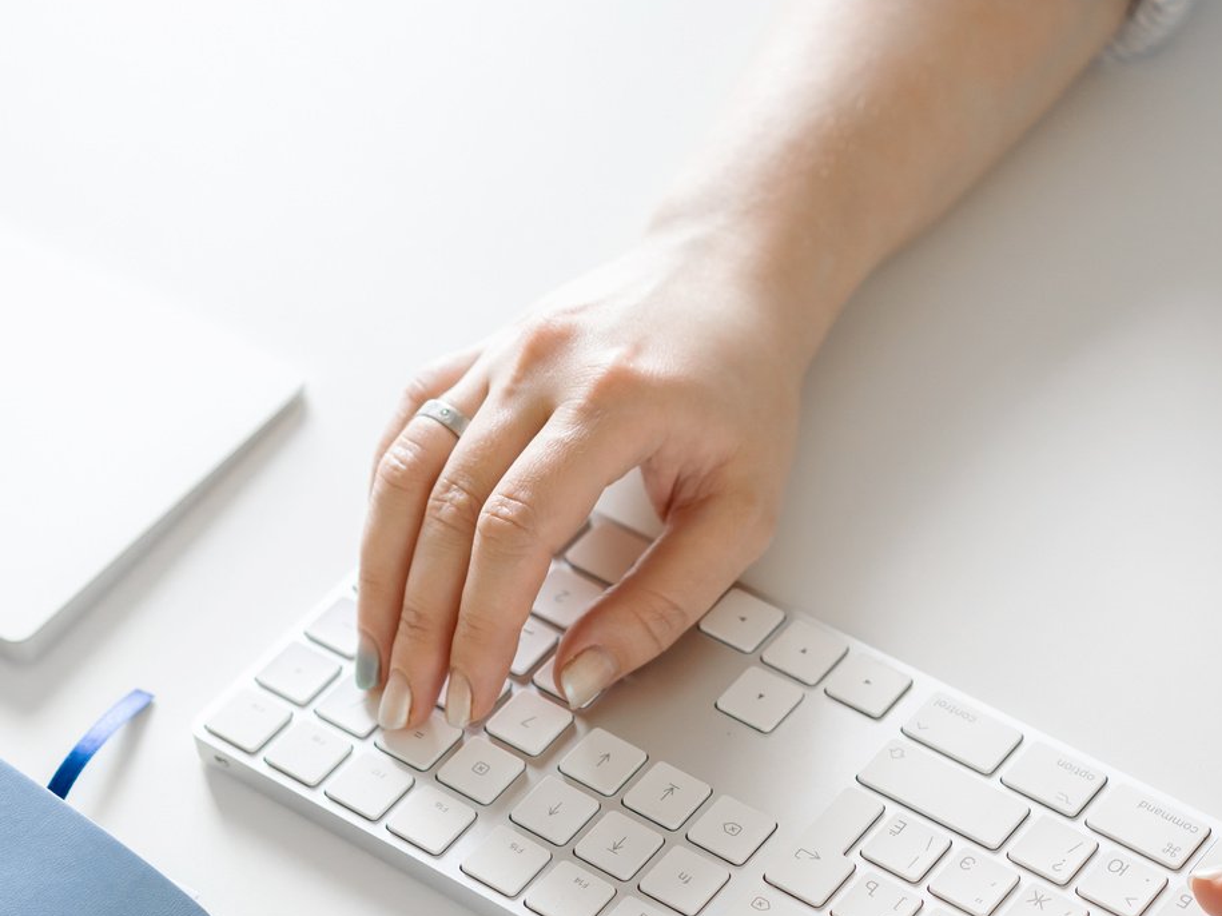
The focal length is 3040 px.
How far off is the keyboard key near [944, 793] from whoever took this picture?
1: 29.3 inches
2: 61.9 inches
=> 1: 29.3 inches
